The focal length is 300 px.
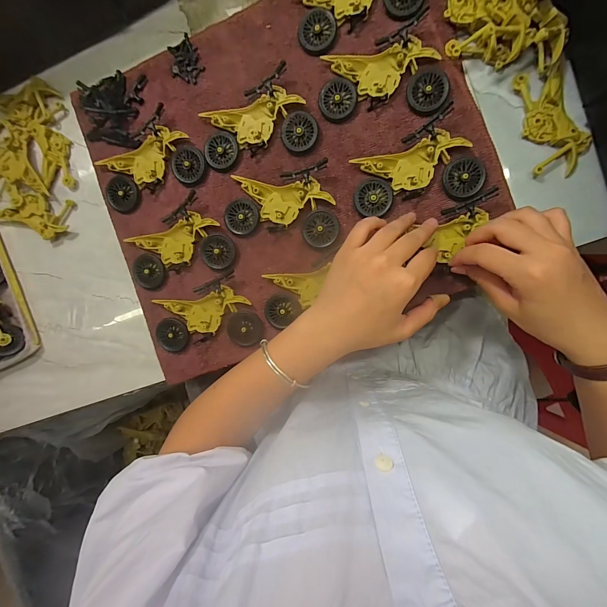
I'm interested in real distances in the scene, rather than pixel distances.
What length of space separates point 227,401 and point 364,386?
0.14 metres

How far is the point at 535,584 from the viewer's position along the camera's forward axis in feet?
0.44

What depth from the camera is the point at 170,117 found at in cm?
32.2

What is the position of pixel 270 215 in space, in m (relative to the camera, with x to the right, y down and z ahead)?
(-0.034, -0.091, 0.310)

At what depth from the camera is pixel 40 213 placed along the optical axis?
347 mm

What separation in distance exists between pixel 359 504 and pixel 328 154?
29.7cm

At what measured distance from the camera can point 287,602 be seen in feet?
0.47

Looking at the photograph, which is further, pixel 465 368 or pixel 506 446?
pixel 465 368

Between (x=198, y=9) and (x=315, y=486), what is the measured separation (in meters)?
0.46

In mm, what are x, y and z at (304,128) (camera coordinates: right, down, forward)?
(1, -172, 297)

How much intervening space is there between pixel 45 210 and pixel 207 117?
219 mm

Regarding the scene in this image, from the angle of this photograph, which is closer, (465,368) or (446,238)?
(446,238)

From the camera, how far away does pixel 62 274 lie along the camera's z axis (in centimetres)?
36.0

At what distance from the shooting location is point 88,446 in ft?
2.14

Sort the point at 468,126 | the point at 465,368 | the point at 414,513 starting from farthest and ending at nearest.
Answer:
the point at 465,368 → the point at 468,126 → the point at 414,513

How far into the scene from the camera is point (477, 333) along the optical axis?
1.268 feet

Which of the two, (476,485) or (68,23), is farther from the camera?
(68,23)

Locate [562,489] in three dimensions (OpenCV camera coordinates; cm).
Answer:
(13.7, 9.8, 15.8)

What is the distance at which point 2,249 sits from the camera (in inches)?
14.20

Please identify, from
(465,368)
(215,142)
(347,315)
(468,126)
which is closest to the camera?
(347,315)

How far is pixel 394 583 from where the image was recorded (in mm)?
142

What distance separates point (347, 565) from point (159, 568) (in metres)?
0.10

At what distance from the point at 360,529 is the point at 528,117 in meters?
0.36
